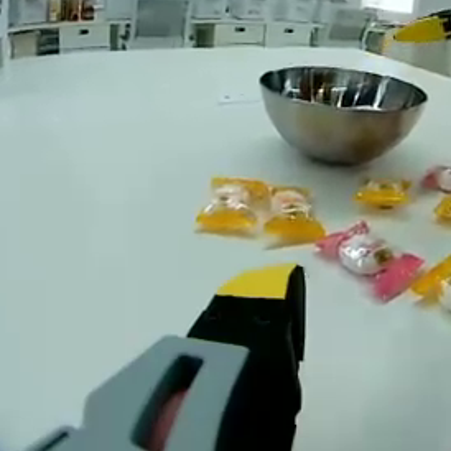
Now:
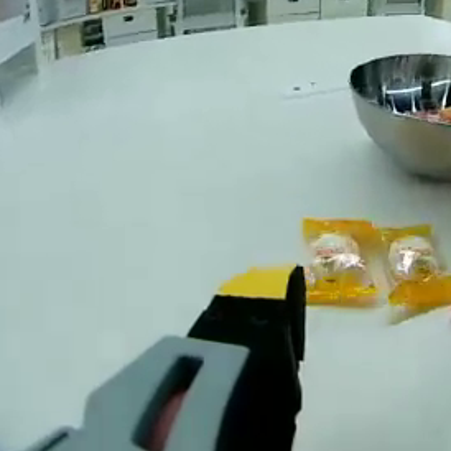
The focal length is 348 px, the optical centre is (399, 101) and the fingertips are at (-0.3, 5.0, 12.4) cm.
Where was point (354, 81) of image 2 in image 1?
[264, 81]
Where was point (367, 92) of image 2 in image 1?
[274, 88]
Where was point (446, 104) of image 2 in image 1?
[342, 105]
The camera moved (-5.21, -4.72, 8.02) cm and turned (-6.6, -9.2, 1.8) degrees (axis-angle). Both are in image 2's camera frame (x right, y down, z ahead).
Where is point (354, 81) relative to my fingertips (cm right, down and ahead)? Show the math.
Same point in image 1: (264, 81)
Lens distortion: small
Without the rotation = (264, 81) rotated by (6.6, 9.2, -1.8) degrees = (323, 45)
Shift in y = 45 - 81 = -36 px
Pixels from centre = 45 - 101 = -56 px
Depth = (focal length * move down - pixels from centre * move ahead) / shift = (348 * (-4.72) - (-56) * 8.02) / (-36) = (-1642.56 - (-449.12)) / (-36) = -1193.44 / (-36) = 33.2 cm
Right of the camera = (x - centre x) * depth / focal length = (354 - 399) * 33.2 / 348 = -4.3 cm
Down from the camera = (y - centre y) * depth / focal length = (81 - 101) * 33.2 / 348 = -1.9 cm
Offset = (right, down, depth) - fingertips = (-4.3, -1.9, 33.2) - (-0.3, 5.0, 12.4) = (-4.0, -6.9, 20.8) cm
Would the fingertips close on that exact spot? no
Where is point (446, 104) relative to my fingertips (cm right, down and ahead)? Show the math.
Same point in image 1: (342, 105)
Lens distortion: small
Without the rotation = (342, 105) rotated by (6.6, 9.2, -1.8) degrees = (398, 66)
Shift in x = 398 - 446 = -48 px
Pixels from centre = 398 - 399 = -1 px
Depth = (focal length * move right - pixels from centre * move ahead) / shift = (348 * (-5.21) - (-1) * 8.02) / (-48) = (-1813.08 - (-8.02)) / (-48) = -1805.06 / (-48) = 37.6 cm
Right of the camera = (x - centre x) * depth / focal length = (446 - 399) * 37.6 / 348 = 5.1 cm
Down from the camera = (y - centre y) * depth / focal length = (104 - 101) * 37.6 / 348 = 0.3 cm
Offset = (right, down, depth) - fingertips = (5.1, 0.3, 37.6) - (-0.3, 5.0, 12.4) = (5.4, -4.7, 25.2) cm
Would the fingertips close on that exact spot? no
